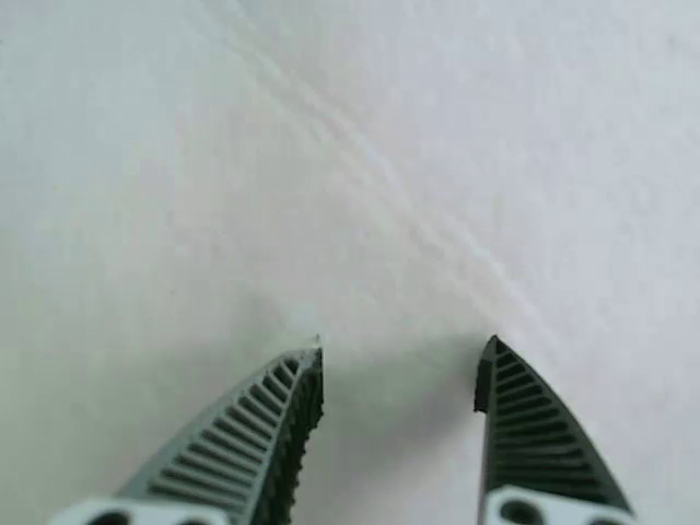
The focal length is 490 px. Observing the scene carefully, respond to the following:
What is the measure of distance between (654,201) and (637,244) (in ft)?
0.039

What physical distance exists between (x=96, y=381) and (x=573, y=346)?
13.8 cm

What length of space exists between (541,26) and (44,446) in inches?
7.41

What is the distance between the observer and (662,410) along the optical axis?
0.435ft

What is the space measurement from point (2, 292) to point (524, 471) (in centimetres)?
15.2

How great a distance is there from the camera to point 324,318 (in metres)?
0.142

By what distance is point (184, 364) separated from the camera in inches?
5.74

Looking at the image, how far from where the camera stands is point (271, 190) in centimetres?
14.1

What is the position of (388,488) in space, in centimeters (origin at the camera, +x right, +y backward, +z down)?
(1.0, -14.1, 6.1)

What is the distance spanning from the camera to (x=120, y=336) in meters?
0.147

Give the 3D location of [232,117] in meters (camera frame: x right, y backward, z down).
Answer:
(-0.034, -0.141, -0.045)

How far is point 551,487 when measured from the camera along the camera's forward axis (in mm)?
78

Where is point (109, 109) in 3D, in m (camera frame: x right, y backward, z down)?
(-0.070, -0.144, -0.048)

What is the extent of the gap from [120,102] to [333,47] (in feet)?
0.207

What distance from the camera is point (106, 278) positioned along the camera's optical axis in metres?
0.147

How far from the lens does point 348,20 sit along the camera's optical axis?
13.7cm

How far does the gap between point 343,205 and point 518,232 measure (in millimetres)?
49

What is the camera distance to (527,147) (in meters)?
0.134
